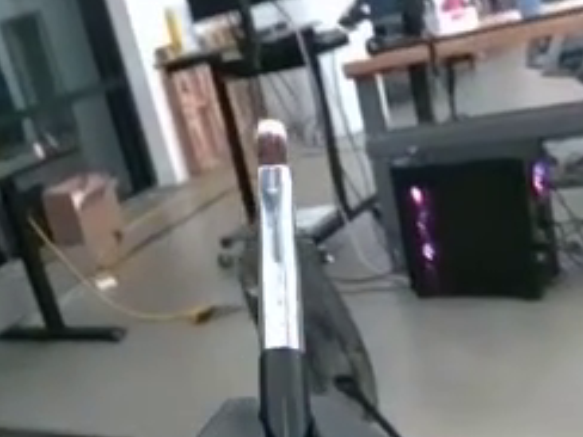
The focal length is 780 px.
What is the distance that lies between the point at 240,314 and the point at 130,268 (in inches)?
41.37

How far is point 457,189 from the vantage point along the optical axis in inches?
101.71

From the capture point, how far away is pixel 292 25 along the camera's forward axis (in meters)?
3.177

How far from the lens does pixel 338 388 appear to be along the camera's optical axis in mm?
1676

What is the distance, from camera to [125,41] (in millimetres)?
4991

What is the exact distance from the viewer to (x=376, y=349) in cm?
242.6

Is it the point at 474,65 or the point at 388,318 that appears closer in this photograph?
the point at 388,318

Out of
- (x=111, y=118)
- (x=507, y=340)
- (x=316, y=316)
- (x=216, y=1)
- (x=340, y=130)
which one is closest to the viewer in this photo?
(x=316, y=316)

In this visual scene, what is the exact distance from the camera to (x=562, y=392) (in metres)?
1.971

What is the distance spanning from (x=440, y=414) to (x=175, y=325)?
4.198ft

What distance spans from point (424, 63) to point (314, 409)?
2.832 metres

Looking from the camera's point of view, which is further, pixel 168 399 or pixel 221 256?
pixel 221 256

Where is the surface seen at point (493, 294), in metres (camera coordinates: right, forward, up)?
(0.662, 2.632, -0.260)

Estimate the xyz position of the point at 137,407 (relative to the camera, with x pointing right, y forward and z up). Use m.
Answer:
(-0.488, 2.373, -0.597)

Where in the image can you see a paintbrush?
(271, 316)

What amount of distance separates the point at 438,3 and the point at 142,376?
1.645m

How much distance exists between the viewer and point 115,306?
3.299 meters

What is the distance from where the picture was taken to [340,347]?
5.483 feet
